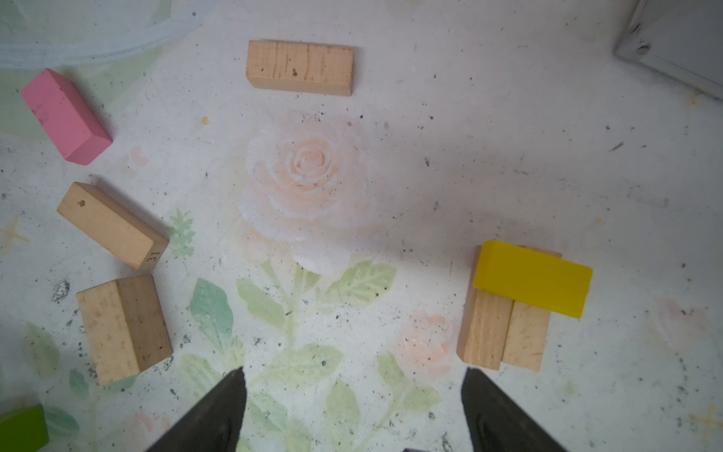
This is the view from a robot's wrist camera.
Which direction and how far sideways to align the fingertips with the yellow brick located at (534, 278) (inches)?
4.3 inches to the right
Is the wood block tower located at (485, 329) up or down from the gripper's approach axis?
down
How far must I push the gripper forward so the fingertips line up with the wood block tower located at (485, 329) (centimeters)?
6.3 centimeters
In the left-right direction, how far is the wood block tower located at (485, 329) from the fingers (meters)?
0.088 meters to the right
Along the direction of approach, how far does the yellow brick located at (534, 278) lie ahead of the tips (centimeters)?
6.4 centimeters
